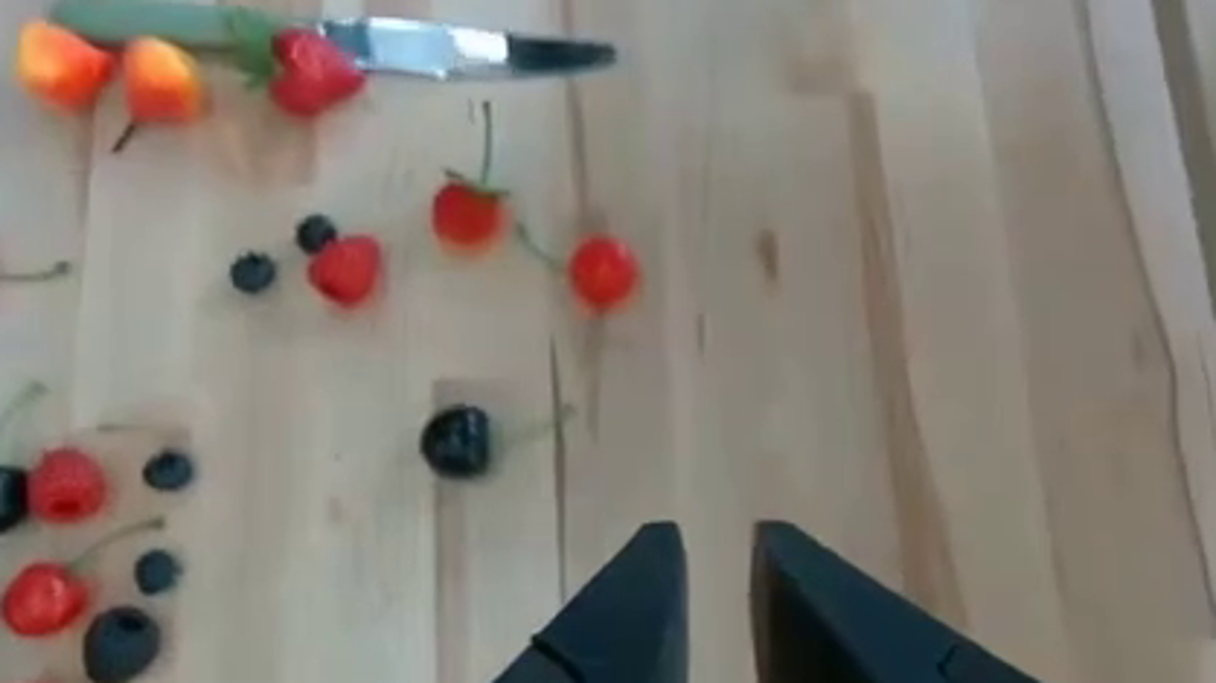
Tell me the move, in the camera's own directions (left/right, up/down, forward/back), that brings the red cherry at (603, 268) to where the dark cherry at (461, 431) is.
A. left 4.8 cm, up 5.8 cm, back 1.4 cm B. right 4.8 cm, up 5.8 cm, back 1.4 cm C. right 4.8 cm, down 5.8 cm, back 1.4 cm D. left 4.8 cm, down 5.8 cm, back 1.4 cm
D
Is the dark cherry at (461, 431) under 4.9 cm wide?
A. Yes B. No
A
